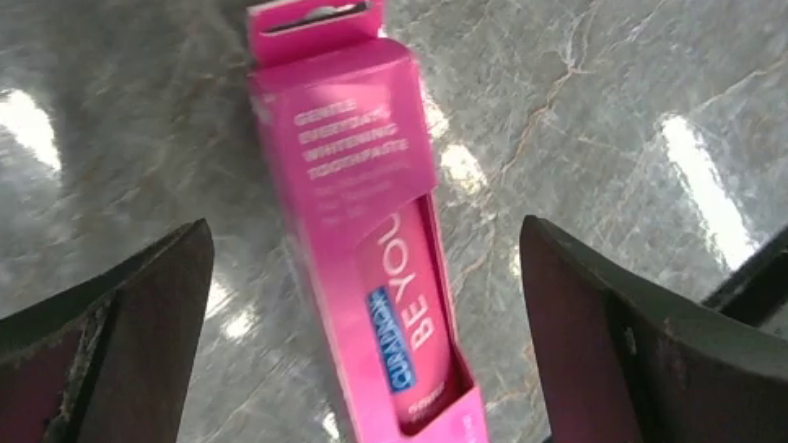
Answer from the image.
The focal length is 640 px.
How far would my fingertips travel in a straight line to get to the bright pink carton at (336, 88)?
About 35 mm
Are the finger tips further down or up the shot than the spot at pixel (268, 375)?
Up
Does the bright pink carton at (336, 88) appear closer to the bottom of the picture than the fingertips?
No
